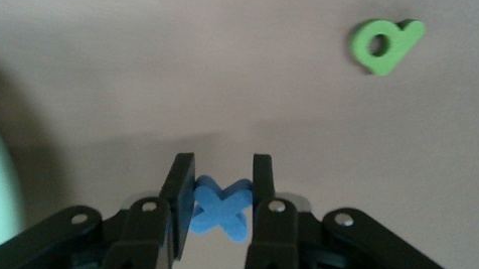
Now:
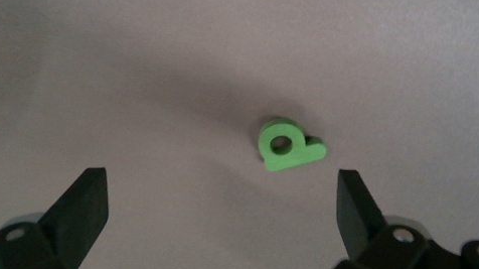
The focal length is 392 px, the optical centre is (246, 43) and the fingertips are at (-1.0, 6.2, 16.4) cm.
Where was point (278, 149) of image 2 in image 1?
[378, 52]
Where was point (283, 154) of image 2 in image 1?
[385, 53]
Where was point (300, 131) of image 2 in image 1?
[389, 22]
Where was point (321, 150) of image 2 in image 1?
[419, 27]
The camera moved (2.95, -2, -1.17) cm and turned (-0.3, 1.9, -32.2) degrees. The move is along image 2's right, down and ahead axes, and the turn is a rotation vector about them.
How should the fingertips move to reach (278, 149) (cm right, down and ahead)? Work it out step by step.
In image 1: (378, 52)
Lens distortion: small
Without the rotation = (378, 52) rotated by (0.3, -1.9, 32.2) degrees = (340, 115)
Shift in x = 340 - 278 = 62 px
Pixels from centre = 340 - 246 = 94 px
Depth = (focal length · move right - pixels from centre · move ahead) / shift = (392 · 2.95 - 94 · (-1.17)) / 62 = (1156.4 - (-109.98)) / 62 = 1266.38 / 62 = 20.4 cm
Right of the camera = (x - centre x) · depth / focal length = (278 - 246) · 20.4 / 392 = 1.7 cm
Down from the camera = (y - centre y) · depth / focal length = (149 - 43) · 20.4 / 392 = 5.5 cm
From the fingertips = (right, down, depth) - fingertips = (1.7, 5.5, 20.4) - (-1.0, 6.2, 16.4) = (2.7, -0.7, 4.0) cm
If I closed now, would that point be between the fingertips? no
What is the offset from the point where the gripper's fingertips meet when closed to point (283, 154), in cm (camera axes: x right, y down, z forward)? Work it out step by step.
In image 1: (385, 53)
Lens distortion: small
Without the rotation = (385, 53) rotated by (0.3, -1.9, 32.2) degrees = (345, 119)
Shift in x = 345 - 283 = 62 px
Pixels from centre = 345 - 246 = 99 px
Depth = (focal length · move right - pixels from centre · move ahead) / shift = (392 · 2.95 - 99 · (-1.17)) / 62 = (1156.4 - (-115.83)) / 62 = 1272.23 / 62 = 20.5 cm
Right of the camera = (x - centre x) · depth / focal length = (283 - 246) · 20.5 / 392 = 1.9 cm
Down from the camera = (y - centre y) · depth / focal length = (154 - 43) · 20.5 / 392 = 5.8 cm
From the fingertips = (right, down, depth) - fingertips = (1.9, 5.8, 20.5) - (-1.0, 6.2, 16.4) = (2.9, -0.4, 4.1) cm
If I closed now, would that point be between the fingertips? no
